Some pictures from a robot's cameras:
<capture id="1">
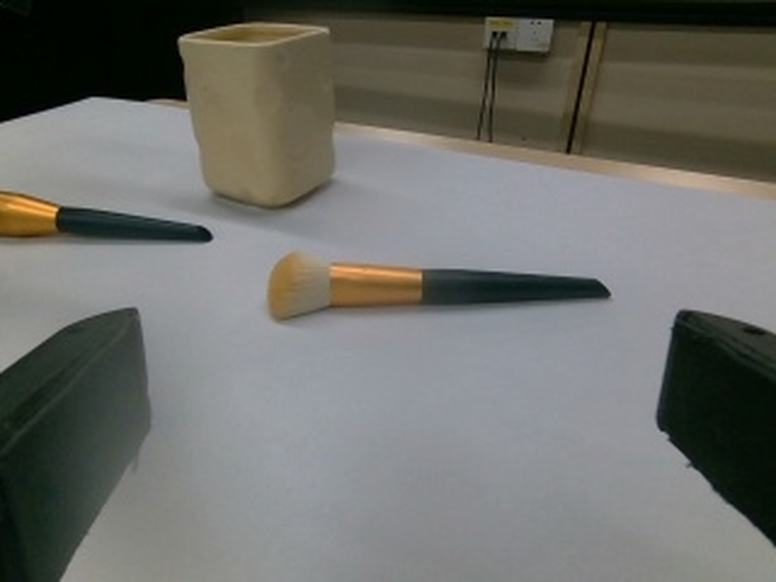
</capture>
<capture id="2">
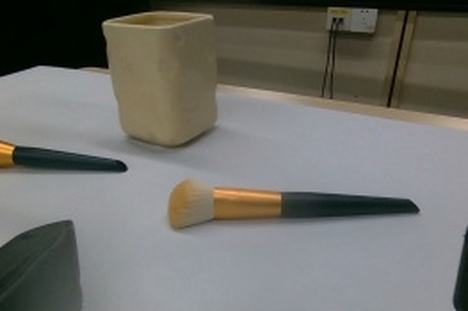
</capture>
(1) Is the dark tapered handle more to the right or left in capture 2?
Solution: left
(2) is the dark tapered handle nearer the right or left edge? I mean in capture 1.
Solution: left
